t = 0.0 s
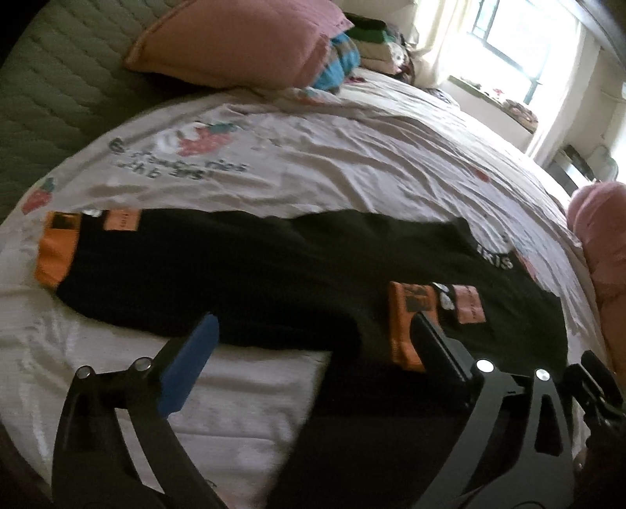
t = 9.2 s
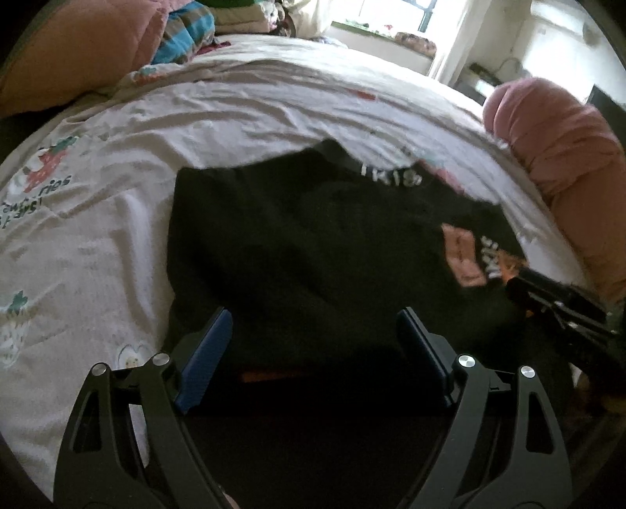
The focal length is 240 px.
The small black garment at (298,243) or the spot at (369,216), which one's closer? The small black garment at (298,243).
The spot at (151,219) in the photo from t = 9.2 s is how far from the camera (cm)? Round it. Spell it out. Sixteen centimetres.
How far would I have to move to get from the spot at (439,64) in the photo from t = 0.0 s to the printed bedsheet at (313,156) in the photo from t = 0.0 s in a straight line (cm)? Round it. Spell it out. Two hundred twenty-nine centimetres.
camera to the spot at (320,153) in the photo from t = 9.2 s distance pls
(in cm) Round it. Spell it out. Twenty-two centimetres.
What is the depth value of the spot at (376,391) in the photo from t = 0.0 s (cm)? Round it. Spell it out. Fifteen centimetres.
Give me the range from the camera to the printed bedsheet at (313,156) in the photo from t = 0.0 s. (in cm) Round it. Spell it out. Thirty-three centimetres.
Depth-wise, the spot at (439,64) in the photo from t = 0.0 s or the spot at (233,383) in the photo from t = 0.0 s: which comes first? The spot at (233,383) in the photo from t = 0.0 s.
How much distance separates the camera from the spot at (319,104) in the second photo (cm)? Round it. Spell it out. Thirty-four centimetres.
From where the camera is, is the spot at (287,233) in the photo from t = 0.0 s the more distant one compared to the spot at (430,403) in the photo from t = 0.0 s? Yep.
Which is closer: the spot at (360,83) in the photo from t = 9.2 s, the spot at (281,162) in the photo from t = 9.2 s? The spot at (281,162) in the photo from t = 9.2 s.
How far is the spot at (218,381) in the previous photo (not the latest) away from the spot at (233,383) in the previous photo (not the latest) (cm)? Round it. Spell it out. One centimetre.
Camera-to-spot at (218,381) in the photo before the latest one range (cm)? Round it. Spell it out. Fourteen centimetres.
